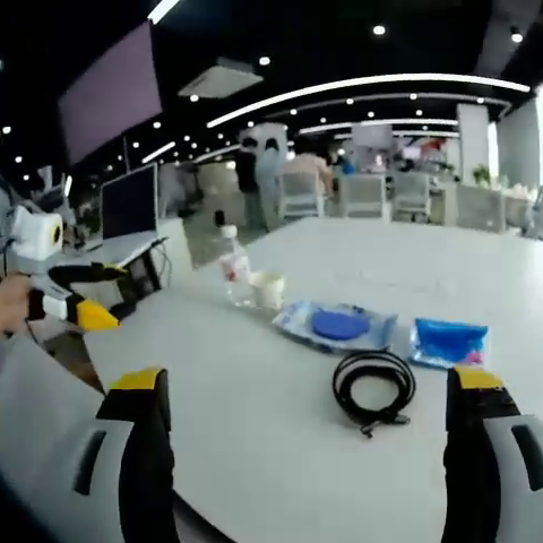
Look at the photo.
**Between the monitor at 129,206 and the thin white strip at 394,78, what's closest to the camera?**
Going with the monitor.

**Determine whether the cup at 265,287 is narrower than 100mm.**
Yes.

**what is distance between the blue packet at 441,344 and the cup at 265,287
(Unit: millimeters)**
I get 320mm.

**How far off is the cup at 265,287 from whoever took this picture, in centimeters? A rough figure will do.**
Roughly 44cm from the viewpoint.

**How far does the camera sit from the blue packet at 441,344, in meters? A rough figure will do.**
Depth: 0.32m.

